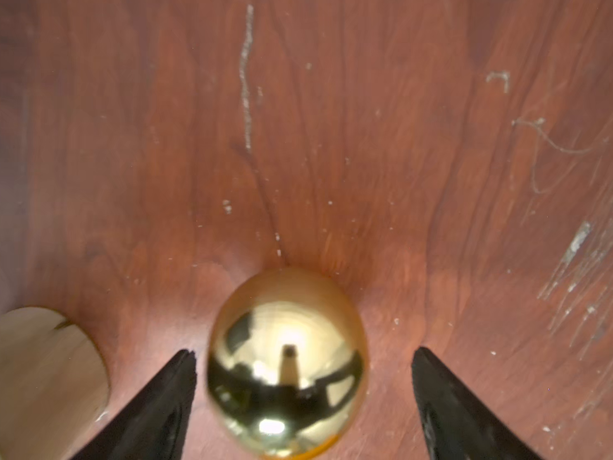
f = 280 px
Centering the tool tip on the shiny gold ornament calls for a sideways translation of 0.6 cm to the left.
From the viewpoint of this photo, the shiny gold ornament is 8.6 cm away.
